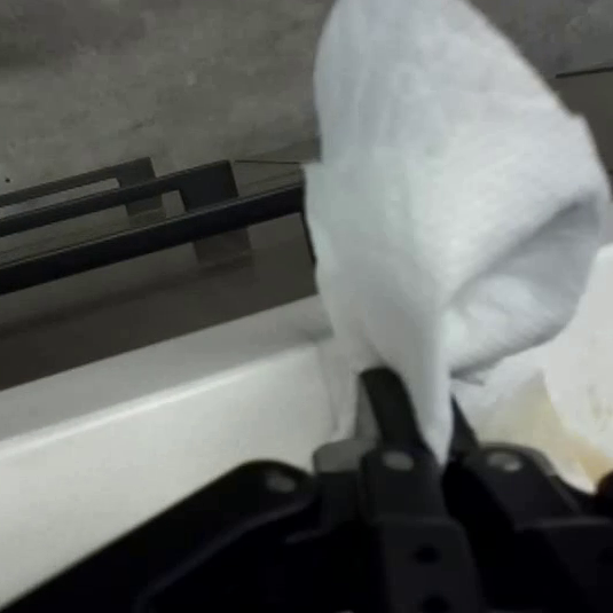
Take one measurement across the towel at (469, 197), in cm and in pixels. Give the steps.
Actual span ≈ 5.5 cm
Edges: (305, 181), (605, 211)
Apparent span = √((605 − 305)² + (211 − 181)²) = 301 px
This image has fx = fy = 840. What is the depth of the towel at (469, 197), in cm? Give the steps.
Distance from the camera = focal length × actual span ÷ apparent span = 840 × 5.5 ÷ 301 = 15.3 cm
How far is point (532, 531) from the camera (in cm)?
10.3
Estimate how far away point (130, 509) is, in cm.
18.4
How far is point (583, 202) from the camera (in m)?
0.151
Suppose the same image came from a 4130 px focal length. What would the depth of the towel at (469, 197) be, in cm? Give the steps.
Distance from the camera = focal length × actual span ÷ apparent span = 4130 × 5.5 ÷ 301 = 75.5 cm
